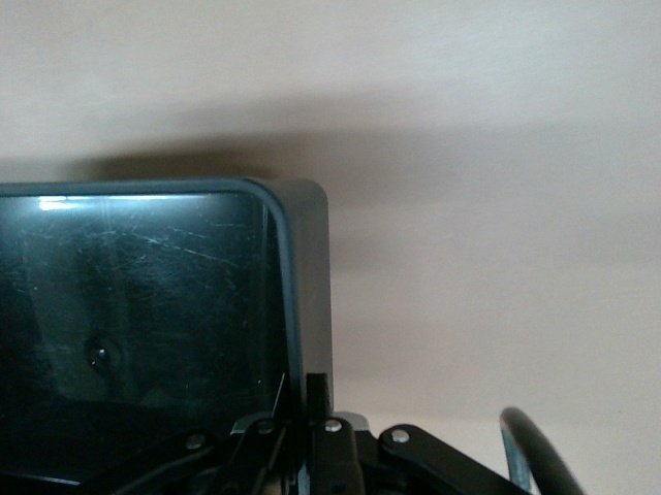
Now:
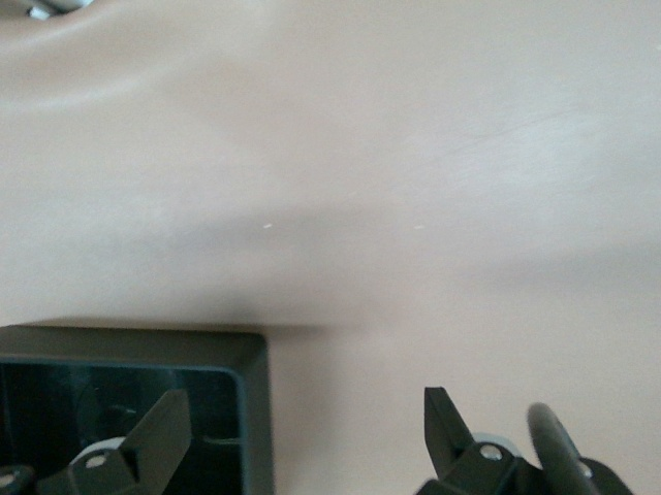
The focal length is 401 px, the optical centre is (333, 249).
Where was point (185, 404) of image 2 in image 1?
on the gripper
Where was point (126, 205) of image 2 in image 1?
out of view
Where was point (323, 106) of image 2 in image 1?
out of view
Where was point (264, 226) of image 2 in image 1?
out of view
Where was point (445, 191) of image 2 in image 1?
[132, 48]
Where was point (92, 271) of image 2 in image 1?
out of view
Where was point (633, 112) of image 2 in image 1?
out of view
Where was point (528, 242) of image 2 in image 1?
[230, 119]
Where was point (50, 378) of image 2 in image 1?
out of view
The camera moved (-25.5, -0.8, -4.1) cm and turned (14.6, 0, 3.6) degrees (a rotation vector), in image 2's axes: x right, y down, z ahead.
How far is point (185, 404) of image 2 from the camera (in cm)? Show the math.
Match in image 1: it moves with the camera, so can't triangulate
Depth by eye ≈ 14.7 cm
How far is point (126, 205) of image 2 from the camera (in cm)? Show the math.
Match in image 1: out of view, so can't triangulate
Depth by eye ≈ 40.0 cm
